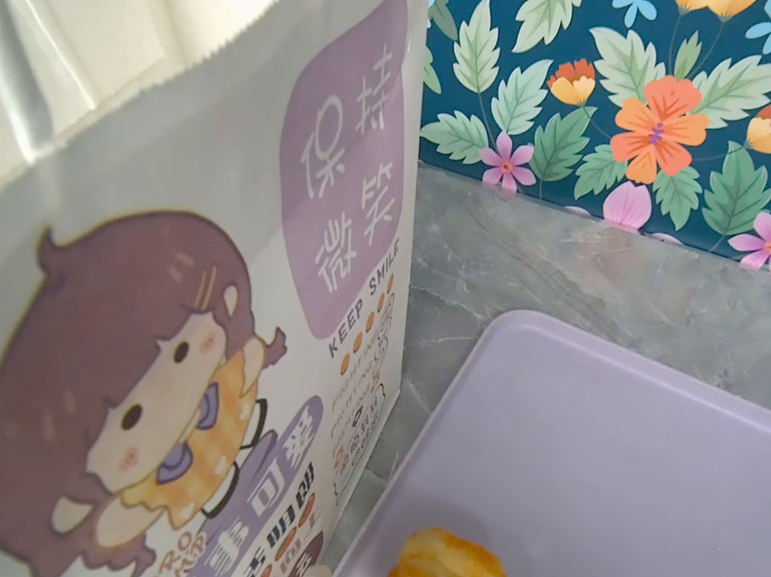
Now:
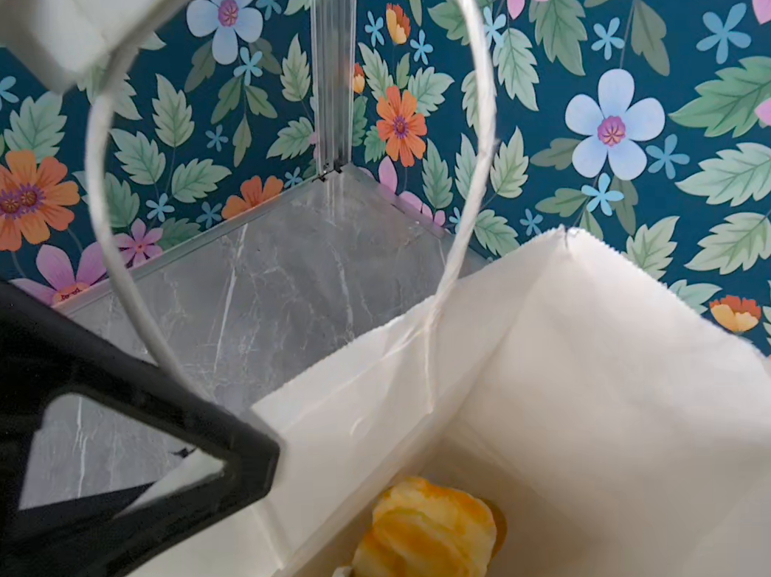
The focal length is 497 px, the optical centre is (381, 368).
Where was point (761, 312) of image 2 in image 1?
[594, 69]
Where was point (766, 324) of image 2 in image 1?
[603, 81]
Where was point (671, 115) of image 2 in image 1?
out of view
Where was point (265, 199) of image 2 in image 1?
hidden
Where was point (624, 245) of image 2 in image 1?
[453, 55]
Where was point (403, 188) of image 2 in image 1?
hidden
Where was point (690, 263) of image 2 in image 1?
[517, 45]
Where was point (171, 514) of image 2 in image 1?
moved
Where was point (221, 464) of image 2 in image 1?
moved
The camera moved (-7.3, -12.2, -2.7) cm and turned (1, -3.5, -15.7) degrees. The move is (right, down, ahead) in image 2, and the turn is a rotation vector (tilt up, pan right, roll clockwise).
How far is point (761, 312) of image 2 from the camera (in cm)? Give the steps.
Match in image 1: (594, 69)
Lens distortion: small, but non-square pixels can throw off triangulation
Depth ≈ 43.4 cm
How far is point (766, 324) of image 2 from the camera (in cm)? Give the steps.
Match in image 1: (603, 81)
Lens distortion: small, but non-square pixels can throw off triangulation
Depth ≈ 43.4 cm
